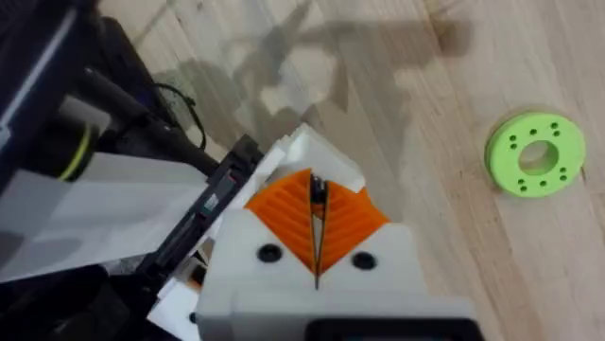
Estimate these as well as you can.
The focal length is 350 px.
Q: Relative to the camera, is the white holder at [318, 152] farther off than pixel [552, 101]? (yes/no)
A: no
